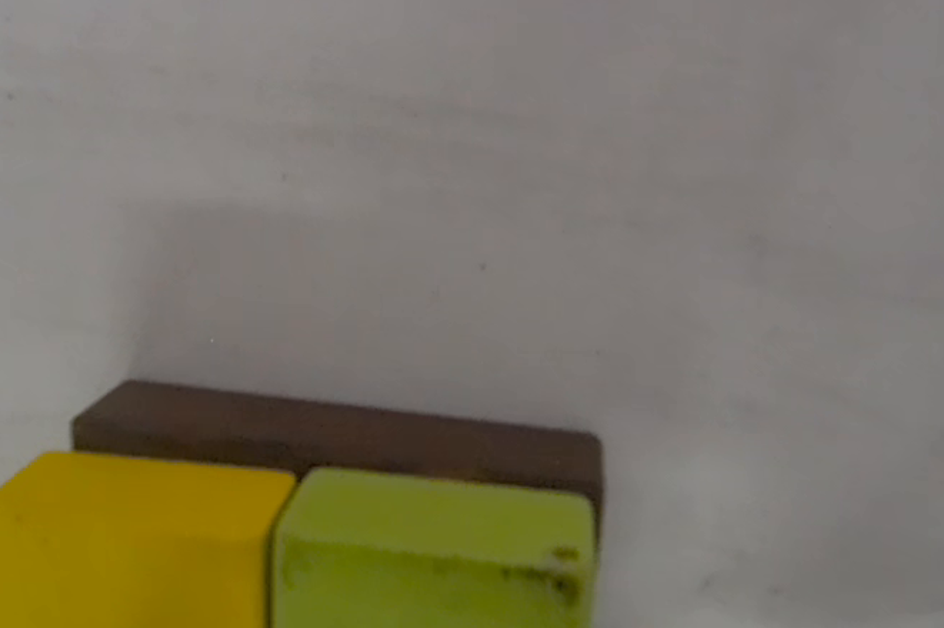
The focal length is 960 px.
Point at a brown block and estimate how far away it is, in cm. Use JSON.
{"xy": [163, 421], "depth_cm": 11.5}
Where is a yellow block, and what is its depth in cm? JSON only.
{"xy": [116, 545], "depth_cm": 9.5}
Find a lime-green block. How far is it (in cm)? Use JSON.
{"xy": [430, 581], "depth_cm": 8.9}
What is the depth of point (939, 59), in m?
0.095
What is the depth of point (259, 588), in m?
0.094
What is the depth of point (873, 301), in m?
0.102
